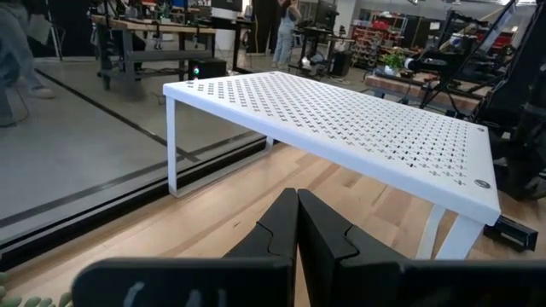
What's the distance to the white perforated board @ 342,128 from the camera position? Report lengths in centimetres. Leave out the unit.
25.2

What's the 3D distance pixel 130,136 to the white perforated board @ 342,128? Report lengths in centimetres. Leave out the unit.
247.0

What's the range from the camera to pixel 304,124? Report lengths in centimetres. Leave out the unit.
25.0

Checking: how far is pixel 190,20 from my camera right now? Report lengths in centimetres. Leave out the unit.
364.4

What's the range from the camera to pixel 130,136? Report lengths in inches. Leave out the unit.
92.6

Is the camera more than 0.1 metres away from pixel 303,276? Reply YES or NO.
YES

